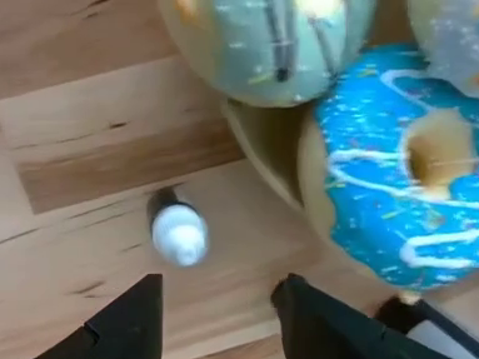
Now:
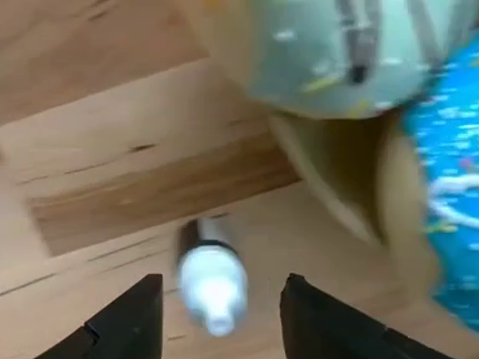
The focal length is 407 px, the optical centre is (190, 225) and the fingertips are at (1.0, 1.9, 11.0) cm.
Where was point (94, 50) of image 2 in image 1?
[85, 43]
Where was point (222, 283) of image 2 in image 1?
[190, 229]
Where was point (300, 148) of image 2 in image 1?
[243, 129]
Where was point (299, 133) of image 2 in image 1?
[241, 118]
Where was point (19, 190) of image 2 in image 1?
[10, 156]
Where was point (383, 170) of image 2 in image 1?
[300, 147]
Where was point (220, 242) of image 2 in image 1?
[186, 203]
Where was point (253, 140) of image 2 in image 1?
[205, 123]
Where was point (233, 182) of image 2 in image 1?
[189, 157]
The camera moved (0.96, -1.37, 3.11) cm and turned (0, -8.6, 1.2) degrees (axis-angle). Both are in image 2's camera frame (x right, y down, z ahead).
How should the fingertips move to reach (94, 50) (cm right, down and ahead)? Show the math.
Match in image 1: (85, 43)
Lens distortion: small
Without the rotation = (85, 43) rotated by (0, 8.6, -1.2) degrees = (145, 50)
Parallax in x = 145 - 94 = 51 px
Pixels from centre = 145 - 190 = -45 px
Depth = (focal length * move right - pixels from centre * move ahead) / parallax = (407 * 0.96 - (-45) * 3.11) / 51 = (390.72 - (-139.95)) / 51 = 530.67 / 51 = 10.4 cm
Right of the camera = (x - centre x) * depth / focal length = (94 - 190) * 10.4 / 407 = -2.5 cm
Down from the camera = (y - centre y) * depth / focal length = (50 - 225) * 10.4 / 407 = -4.5 cm
Offset = (right, down, depth) - fingertips = (-2.5, -4.5, 10.4) - (1.0, 1.9, 11.0) = (-3.5, -6.4, -0.6) cm
If I closed now, would that point be between the fingertips? no
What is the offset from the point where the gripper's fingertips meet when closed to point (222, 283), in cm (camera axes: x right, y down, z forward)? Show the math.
Match in image 1: (190, 229)
Lens distortion: small
Without the rotation = (190, 229) rotated by (0, 8.6, -1.2) degrees = (252, 228)
Parallax in y = 228 - 283 = -55 px
Pixels from centre = 228 - 225 = 3 px
Depth = (focal length * move down - pixels from centre * move ahead) / parallax = (407 * (-1.37) - 3 * 3.11) / (-55) = (-557.59 - 9.33) / (-55) = -566.92 / (-55) = 10.3 cm
Right of the camera = (x - centre x) * depth / focal length = (222 - 190) * 10.3 / 407 = 0.8 cm
Down from the camera = (y - centre y) * depth / focal length = (283 - 225) * 10.3 / 407 = 1.5 cm
Offset = (right, down, depth) - fingertips = (0.8, 1.5, 10.3) - (1.0, 1.9, 11.0) = (-0.2, -0.4, -0.7) cm
If I closed now, would that point be between the fingertips? yes
